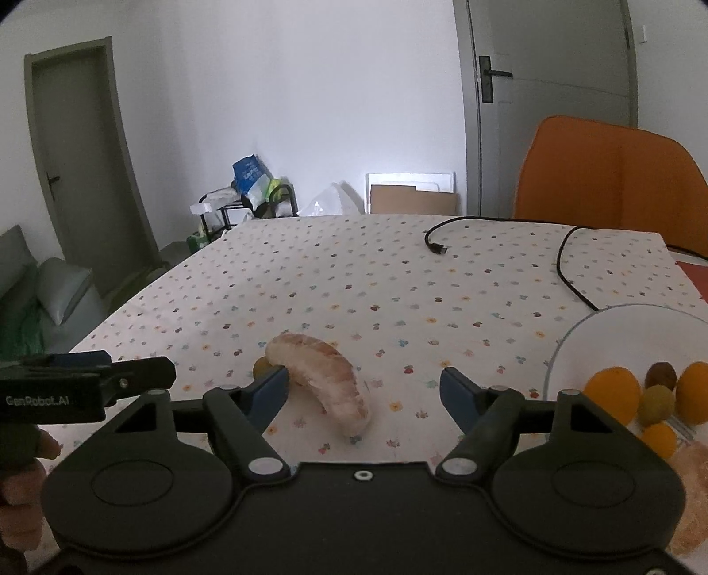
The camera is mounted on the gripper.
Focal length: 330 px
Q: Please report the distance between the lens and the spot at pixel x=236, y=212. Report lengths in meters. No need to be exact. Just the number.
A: 2.03
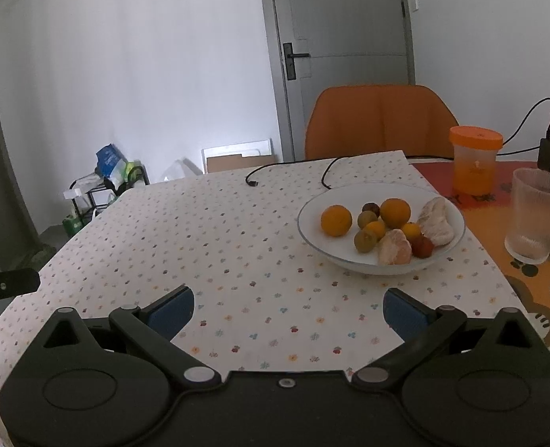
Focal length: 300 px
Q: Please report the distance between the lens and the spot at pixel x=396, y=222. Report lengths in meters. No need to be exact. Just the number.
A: 0.36
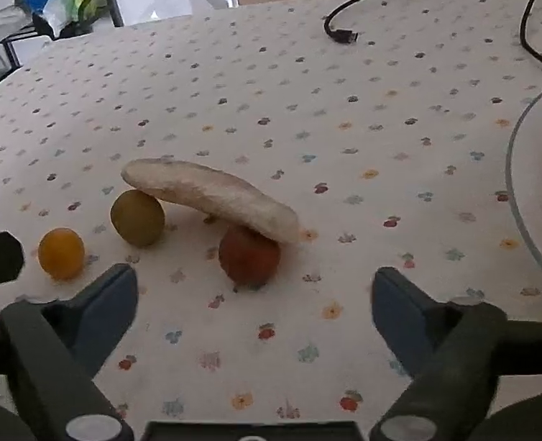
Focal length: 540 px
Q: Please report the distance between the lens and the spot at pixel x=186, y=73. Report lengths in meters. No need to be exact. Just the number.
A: 0.41
